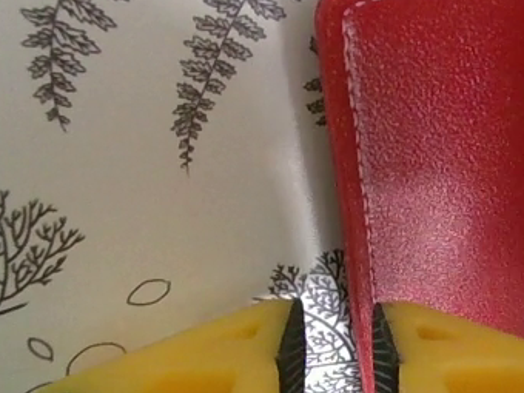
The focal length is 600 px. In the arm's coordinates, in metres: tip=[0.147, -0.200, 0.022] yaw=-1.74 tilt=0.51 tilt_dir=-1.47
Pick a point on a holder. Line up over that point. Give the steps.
Holder: pixel (480, 153)
Where the gripper would land: (308, 287)
Offset right in the picture ≈ 0.032 m
Offset up in the picture ≈ 0.021 m
Picture right, in the arm's axes = (cos(yaw), sin(yaw)) = (cos(-1.74), sin(-1.74)) = (-0.168, -0.986)
Picture up, in the arm's axes = (-sin(yaw), cos(yaw)) = (0.986, -0.168)
Move = offset right × picture right + offset up × picture up = 0.032 × (-0.168, -0.986) + 0.021 × (0.986, -0.168) = (0.015, -0.035) m
New position = tip + move = (0.147, -0.200) + (0.015, -0.035) = (0.162, -0.235) m
Distance to move = √(0.015² + (-0.035)²) = 0.038 m
Lined up already (within 0.02 m)? 0.038 ≥ 0.02, so no
